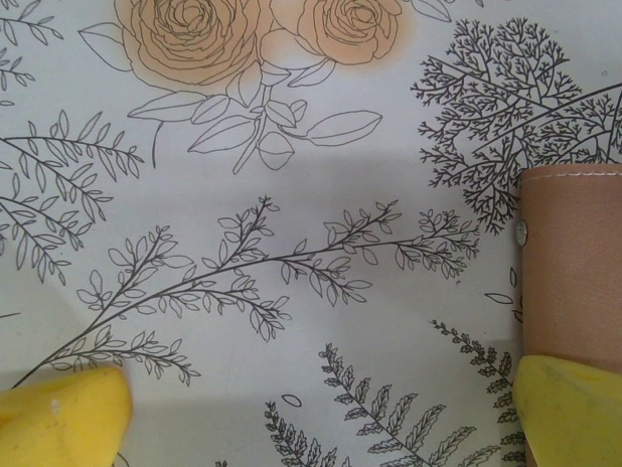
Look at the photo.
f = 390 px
Find the distance between the spot at [33, 412] and the camera. Answer in millimeters. -> about 69 millimeters
In this picture, how far from the camera is the spot at [386, 267] (millimeters)? -> about 101 millimeters
How far is it from the spot at [33, 412] over to the spot at [409, 358] (millimeters)? -> about 81 millimeters
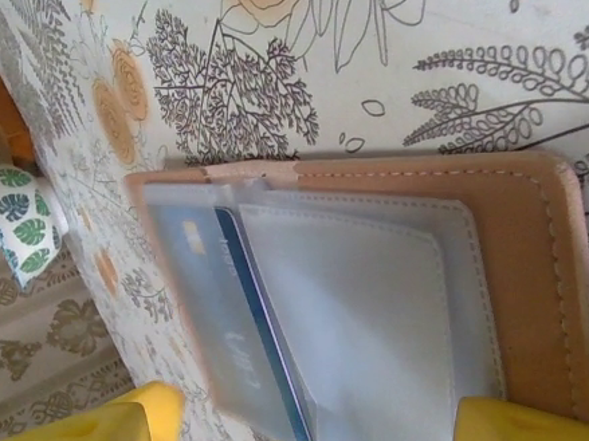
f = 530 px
Find the distance between the spot at [379, 165] and the camera. Answer in millimeters. -> about 95 millimeters
In this picture, how far from the camera is the spot at [120, 203] (millimeters)? -> about 276 millimeters
How far is it from the spot at [322, 405] over to the spot at [379, 165] (millimeters)? -> about 79 millimeters
